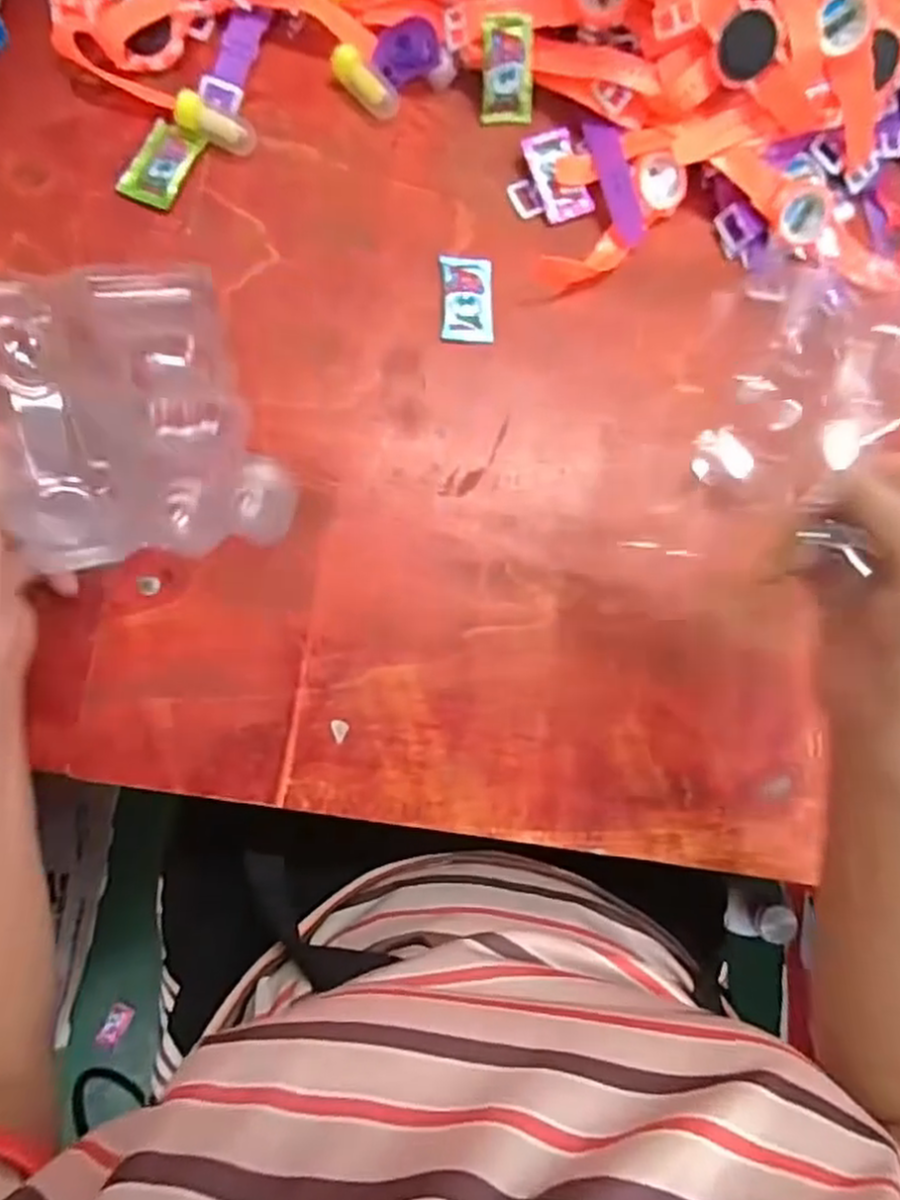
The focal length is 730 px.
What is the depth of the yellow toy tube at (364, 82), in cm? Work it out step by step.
Endpoints: (332, 51), (393, 115)
Actual size ≈ 5.4 cm
Size in pixels = √((393 - 332)² + (115 - 51)²) = 88 px
Distance = focal length · actual size / size in pixels = 730 · 5.4 / 88 = 44.8 cm
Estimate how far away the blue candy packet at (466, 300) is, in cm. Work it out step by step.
Endpoints: (465, 257), (467, 344)
Actual size ≈ 5.4 cm
Size in pixels = √((467 - 465)² + (344 - 257)²) = 87 px
Distance = focal length · actual size / size in pixels = 730 · 5.4 / 87 = 45.3 cm
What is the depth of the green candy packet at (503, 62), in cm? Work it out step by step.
Endpoints: (508, 12), (506, 125)
Actual size ≈ 6.9 cm
Size in pixels = √((508 - 506)² + (125 - 12)²) = 113 px
Distance = focal length · actual size / size in pixels = 730 · 6.9 / 113 = 44.6 cm
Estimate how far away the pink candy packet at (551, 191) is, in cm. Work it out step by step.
Endpoints: (542, 132), (572, 220)
Actual size ≈ 5.8 cm
Size in pixels = √((572 - 542)² + (220 - 132)²) = 93 px
Distance = focal length · actual size / size in pixels = 730 · 5.8 / 93 = 45.5 cm
